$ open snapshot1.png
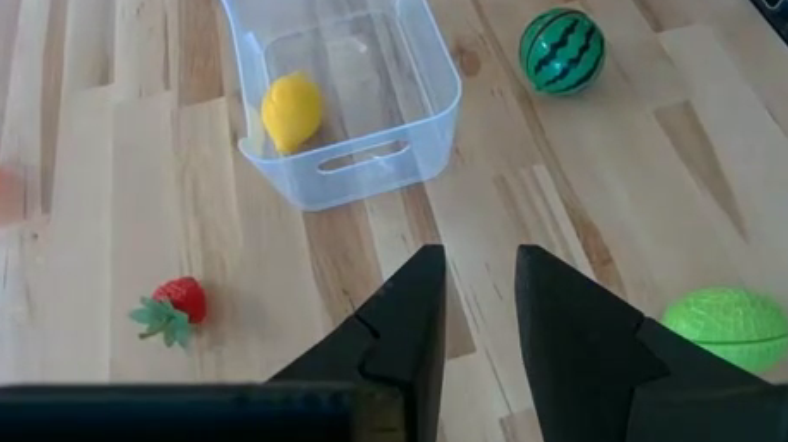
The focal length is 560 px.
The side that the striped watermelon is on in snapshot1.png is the right.
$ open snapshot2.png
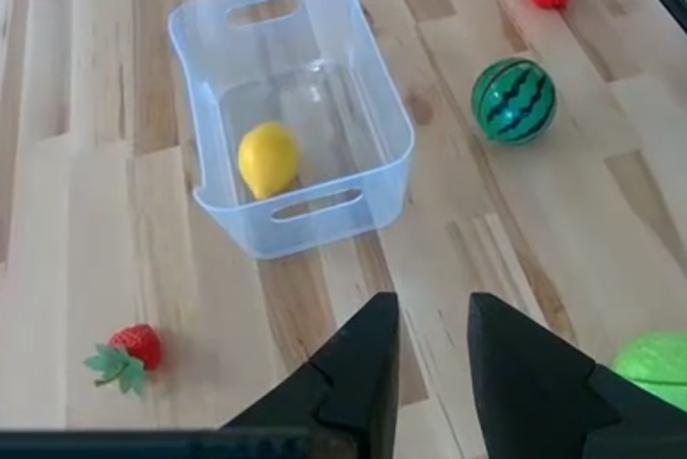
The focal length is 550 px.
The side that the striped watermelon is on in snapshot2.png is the right.
